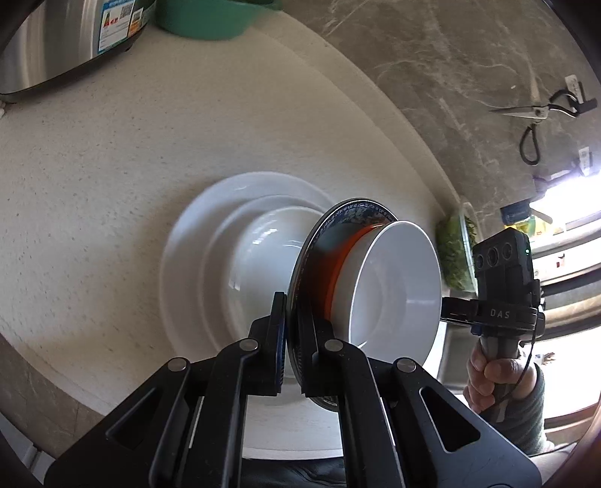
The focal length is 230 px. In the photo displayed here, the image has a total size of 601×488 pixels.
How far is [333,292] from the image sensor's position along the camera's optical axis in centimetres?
11.1

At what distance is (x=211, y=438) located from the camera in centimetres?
3.8

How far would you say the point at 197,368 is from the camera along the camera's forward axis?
7.0 cm

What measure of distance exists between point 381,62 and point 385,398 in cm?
55.0

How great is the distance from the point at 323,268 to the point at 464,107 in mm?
546

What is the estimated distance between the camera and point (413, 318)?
16.7 cm

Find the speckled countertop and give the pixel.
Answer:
[94,169]

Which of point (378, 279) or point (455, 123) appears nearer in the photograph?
point (378, 279)

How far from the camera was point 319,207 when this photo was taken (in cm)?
23.8

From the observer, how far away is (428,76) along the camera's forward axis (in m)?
0.33

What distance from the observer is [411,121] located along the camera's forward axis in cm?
43.9

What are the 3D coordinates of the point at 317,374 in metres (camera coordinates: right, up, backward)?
(0.007, -0.044, -0.072)

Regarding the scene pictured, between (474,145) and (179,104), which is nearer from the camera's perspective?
(179,104)

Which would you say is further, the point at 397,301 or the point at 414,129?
the point at 414,129

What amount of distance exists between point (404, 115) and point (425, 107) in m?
0.06

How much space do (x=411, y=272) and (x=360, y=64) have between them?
1.509 feet

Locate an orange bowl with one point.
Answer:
(338, 263)

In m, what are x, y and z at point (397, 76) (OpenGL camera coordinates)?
(0.219, 0.375, -0.359)

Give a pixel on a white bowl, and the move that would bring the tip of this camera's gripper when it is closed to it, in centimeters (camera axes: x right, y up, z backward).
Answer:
(394, 285), offset (7.9, 0.6, -4.0)

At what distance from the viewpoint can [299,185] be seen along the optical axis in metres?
0.23
